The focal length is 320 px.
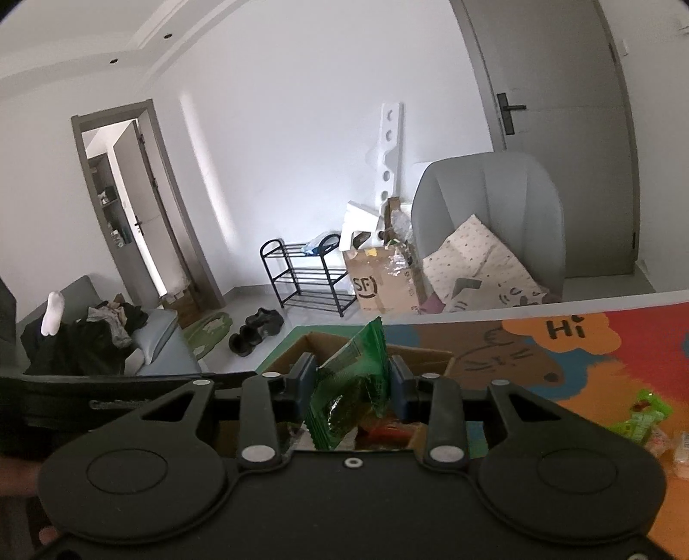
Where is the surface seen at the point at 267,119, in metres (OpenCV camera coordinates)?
(-0.584, -1.122, 1.936)

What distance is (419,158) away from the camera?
5.602 feet

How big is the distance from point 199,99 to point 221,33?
1.891 ft

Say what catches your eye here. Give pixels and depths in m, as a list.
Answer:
- crinkly green foil snack packet [349, 388]: 0.125 m

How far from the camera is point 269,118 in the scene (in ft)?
6.341

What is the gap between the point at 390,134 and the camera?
5.469 ft

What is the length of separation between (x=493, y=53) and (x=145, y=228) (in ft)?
10.585

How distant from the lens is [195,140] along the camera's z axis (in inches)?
88.54

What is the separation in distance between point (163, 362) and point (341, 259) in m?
1.222

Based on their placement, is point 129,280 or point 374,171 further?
point 129,280

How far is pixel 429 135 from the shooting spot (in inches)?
63.95

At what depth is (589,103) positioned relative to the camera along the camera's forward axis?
115.5 centimetres

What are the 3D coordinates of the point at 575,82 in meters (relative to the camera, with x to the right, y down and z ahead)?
(1.166, -1.060, 1.138)

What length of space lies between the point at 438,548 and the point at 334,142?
2036 millimetres

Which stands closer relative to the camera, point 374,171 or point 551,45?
point 551,45

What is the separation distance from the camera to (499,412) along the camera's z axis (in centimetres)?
7.0

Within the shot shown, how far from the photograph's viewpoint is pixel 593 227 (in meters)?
1.456

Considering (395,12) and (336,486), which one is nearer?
(336,486)
